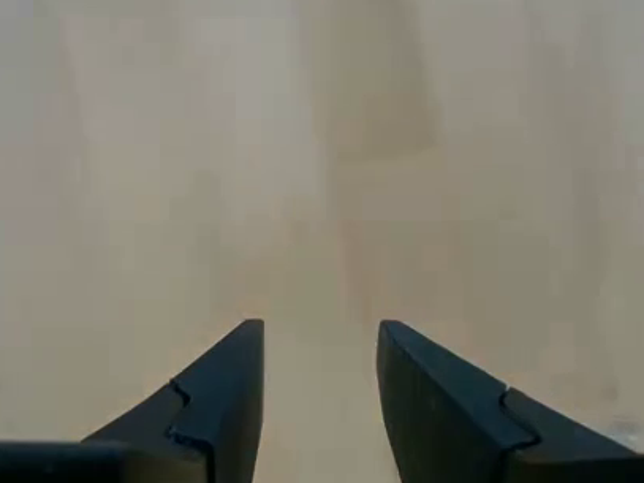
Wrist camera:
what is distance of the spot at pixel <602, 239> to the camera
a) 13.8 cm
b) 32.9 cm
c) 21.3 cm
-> c)
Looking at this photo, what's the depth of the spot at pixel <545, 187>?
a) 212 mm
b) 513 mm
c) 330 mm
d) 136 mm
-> a)
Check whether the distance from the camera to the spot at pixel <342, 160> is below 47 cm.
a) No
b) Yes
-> b)
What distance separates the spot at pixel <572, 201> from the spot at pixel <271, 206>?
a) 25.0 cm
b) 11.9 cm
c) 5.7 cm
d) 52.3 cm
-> b)
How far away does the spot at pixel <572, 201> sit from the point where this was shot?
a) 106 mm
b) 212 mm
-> b)
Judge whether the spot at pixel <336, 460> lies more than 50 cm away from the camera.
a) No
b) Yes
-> a)
